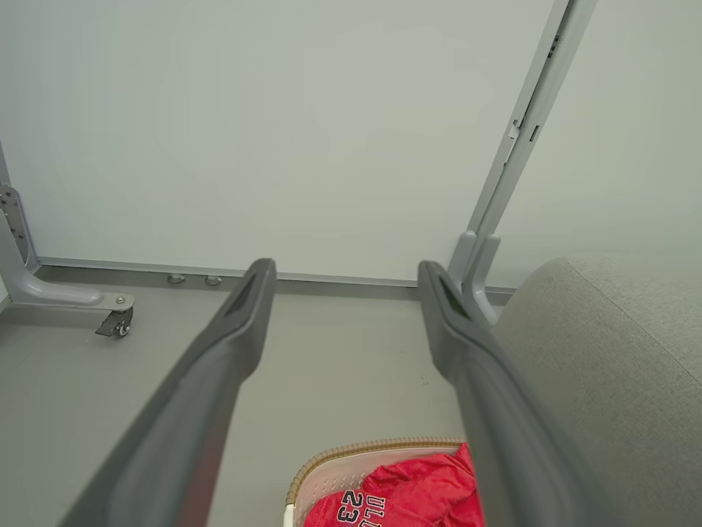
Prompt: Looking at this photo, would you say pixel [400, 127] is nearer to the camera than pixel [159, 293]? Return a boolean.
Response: True

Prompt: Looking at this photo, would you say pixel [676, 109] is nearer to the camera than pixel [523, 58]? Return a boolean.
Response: False

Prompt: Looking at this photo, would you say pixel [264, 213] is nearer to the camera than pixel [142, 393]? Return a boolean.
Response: False

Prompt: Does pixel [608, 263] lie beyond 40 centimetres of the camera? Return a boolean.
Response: True

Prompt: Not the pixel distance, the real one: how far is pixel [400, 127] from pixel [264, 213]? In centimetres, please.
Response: 32.6 centimetres.

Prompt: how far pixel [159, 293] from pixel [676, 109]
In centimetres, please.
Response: 123.5 centimetres.

